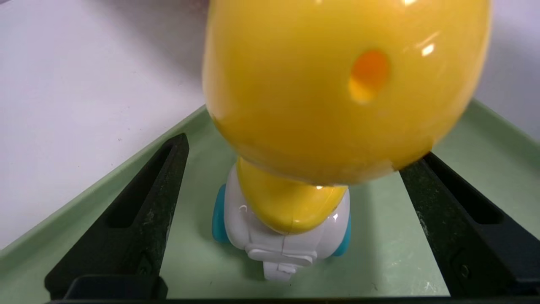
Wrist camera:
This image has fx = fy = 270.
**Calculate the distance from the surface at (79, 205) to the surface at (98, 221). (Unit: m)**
It's about 0.064 m.

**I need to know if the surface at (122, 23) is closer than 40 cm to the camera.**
Yes.

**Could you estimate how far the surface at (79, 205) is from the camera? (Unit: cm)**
It's roughly 12.4 cm from the lens.

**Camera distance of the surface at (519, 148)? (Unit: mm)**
148 mm, roughly.

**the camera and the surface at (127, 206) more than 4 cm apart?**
Yes.

